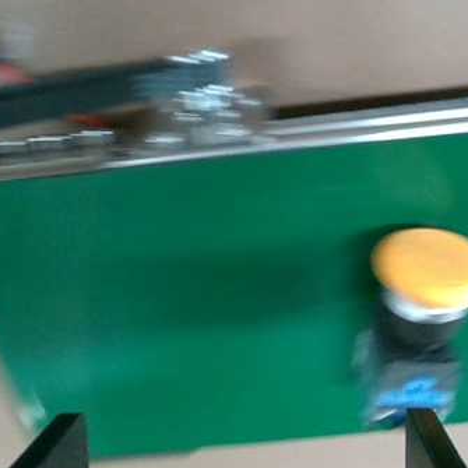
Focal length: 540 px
Input: Which direction, left or right, is a sideways-moving arm going if it passes over the dark green belt seen at x=182, y=298 before the yellow-capped button seen at x=432, y=271?
Options: left | right
Output: right
Input: To get the yellow-capped button seen at x=432, y=271 sliding away from the dark green belt seen at x=182, y=298, which side of it do I hit, left or right, camera view?
Options: right | left
Output: left
